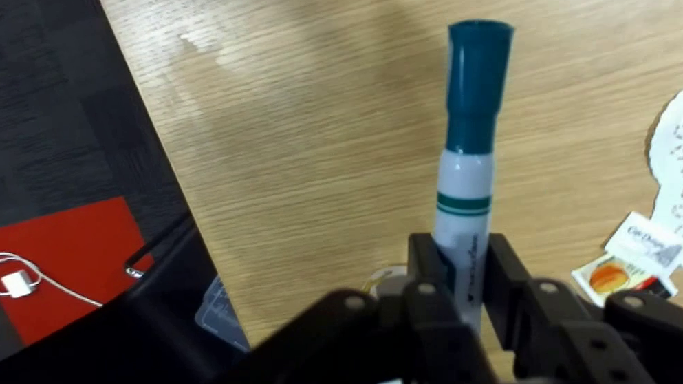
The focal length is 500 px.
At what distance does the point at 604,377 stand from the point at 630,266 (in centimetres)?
36.1

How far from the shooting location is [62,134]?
1384 mm

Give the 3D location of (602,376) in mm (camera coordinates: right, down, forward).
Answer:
(46, 32, 85)

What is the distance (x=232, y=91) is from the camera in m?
0.423

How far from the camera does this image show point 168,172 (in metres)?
1.363

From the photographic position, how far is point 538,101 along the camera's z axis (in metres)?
0.371

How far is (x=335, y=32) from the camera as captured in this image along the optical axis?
388 millimetres

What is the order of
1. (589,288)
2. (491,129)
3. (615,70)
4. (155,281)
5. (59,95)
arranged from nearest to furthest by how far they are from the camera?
(491,129) < (615,70) < (589,288) < (155,281) < (59,95)

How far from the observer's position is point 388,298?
0.428ft

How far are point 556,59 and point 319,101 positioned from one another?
0.589 ft

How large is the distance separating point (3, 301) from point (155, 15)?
160.5 centimetres

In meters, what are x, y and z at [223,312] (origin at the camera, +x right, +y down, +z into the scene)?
(-0.199, 0.204, 0.854)

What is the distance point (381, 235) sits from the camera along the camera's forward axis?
0.436 metres

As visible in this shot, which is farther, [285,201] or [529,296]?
[285,201]

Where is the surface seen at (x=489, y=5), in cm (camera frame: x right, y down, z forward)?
(10.5, -13.1, 35.8)

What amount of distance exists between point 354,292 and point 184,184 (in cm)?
37.5

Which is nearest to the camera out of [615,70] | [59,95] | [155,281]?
[615,70]

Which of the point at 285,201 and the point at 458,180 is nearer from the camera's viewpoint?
the point at 458,180

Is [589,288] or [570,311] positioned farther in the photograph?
[589,288]

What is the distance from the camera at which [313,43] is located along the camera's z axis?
1.294 ft

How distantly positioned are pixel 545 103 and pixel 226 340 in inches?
27.84

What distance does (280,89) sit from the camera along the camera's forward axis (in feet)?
1.354

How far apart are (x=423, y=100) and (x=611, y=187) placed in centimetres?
16.0
